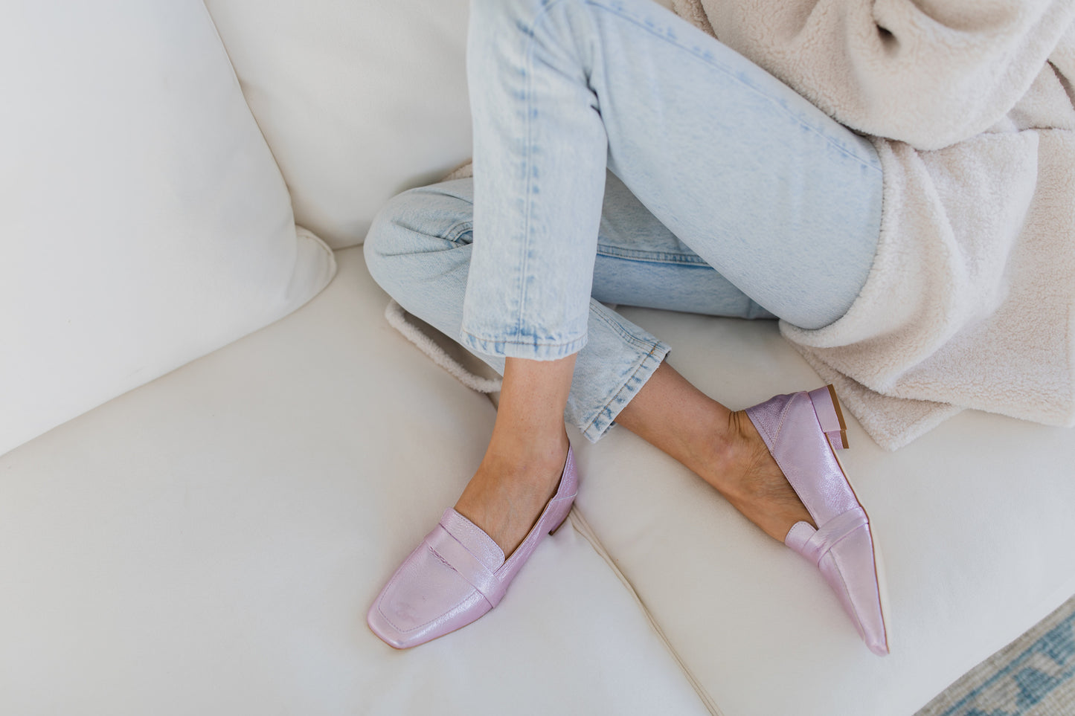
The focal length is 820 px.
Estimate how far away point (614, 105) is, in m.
0.67
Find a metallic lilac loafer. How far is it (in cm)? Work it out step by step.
Location: (826, 503)
Opposite edges: (787, 395), (879, 653)
Size in the image = sqrt((879 - 787)^2 + (653 - 395)^2) = 274 px
Actual size ≈ 25.5 cm
Depth = focal length * actual size / size in the image = 820 * 25.5 / 274 = 76.3 cm
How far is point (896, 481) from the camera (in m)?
0.79
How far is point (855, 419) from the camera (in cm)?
84.2
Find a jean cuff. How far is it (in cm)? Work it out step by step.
Location: (521, 347)
Opposite edges: (459, 341), (581, 349)
Size in the image = sqrt((581 - 459)^2 + (349 - 341)^2) = 122 px
Actual size ≈ 10.6 cm
Depth = focal length * actual size / size in the image = 820 * 10.6 / 122 = 71.2 cm
